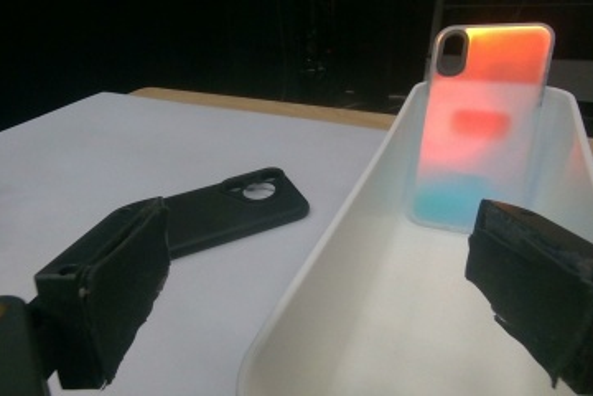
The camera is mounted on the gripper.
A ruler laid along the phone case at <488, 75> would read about 14.5 cm.
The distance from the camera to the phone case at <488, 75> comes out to 25.1 cm.
